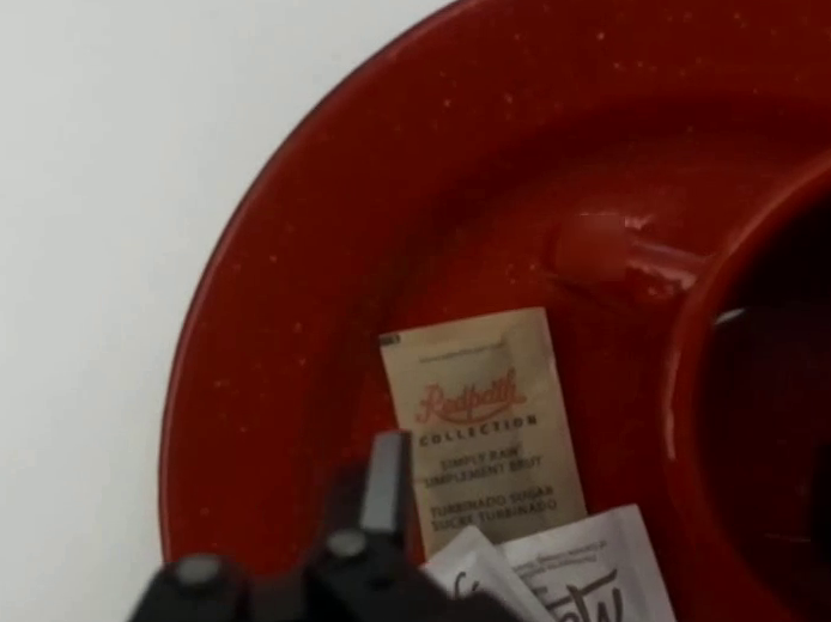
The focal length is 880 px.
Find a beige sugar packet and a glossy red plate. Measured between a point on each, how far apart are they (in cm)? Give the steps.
Beige sugar packet: at (471, 366), depth ≈ 22.4 cm
Glossy red plate: at (641, 77), depth ≈ 20.5 cm
Difference in the image plane ≈ 7.8 cm
Depth difference = 22.4 - 20.5 = 1.9 cm
Straight-line distance = √(difference in the image plane² + depth difference²) = √(7.8² + 1.9²) = 8.0 cm
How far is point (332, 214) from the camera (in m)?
0.22
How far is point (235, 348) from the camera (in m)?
0.22
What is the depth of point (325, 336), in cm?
22.4
